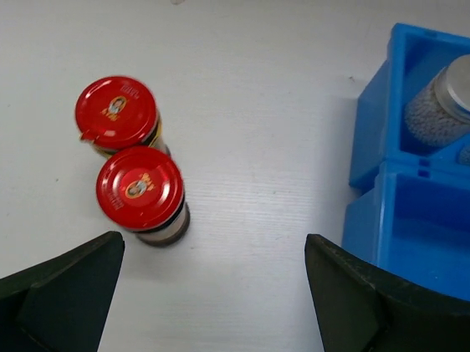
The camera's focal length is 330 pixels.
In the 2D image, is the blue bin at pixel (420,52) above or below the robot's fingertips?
above
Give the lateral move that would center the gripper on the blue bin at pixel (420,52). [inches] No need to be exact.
8 right
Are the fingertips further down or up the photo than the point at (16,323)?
up
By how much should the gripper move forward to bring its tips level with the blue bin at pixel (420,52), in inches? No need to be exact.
10
